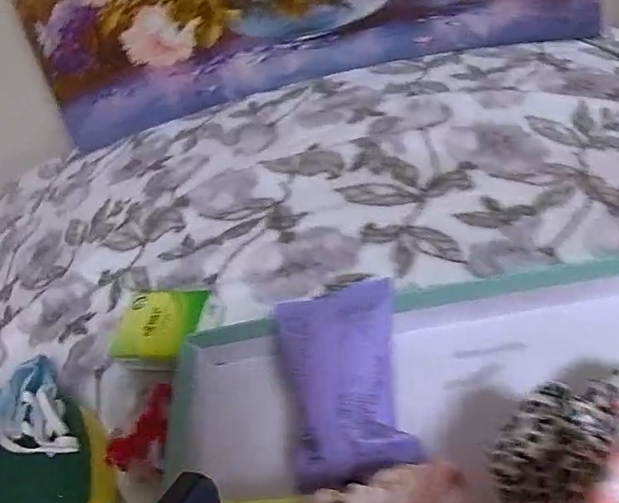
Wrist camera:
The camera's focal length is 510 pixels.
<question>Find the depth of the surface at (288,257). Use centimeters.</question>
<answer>Around 33.6 centimeters.</answer>
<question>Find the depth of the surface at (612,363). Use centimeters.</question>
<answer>Around 21.4 centimeters.</answer>
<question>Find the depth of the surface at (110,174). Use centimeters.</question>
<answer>Around 51.0 centimeters.</answer>
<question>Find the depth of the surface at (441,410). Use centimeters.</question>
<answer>Around 23.0 centimeters.</answer>
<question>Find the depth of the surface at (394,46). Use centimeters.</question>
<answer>Around 47.5 centimeters.</answer>
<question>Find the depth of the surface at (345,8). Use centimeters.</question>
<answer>Around 45.7 centimeters.</answer>
